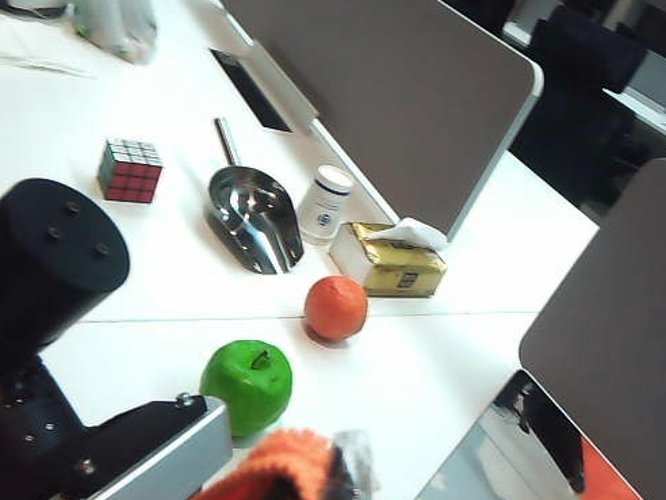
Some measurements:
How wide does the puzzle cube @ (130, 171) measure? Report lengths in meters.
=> 0.074 m.
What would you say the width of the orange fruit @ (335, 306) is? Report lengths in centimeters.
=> 7.2 cm.
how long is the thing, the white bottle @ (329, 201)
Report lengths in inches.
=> 4.6 in.
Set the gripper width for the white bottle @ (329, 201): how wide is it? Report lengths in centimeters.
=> 5.5 cm.
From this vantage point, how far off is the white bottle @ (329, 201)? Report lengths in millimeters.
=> 861 mm.
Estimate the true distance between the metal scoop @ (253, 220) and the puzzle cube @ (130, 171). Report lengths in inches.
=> 6.3 in.
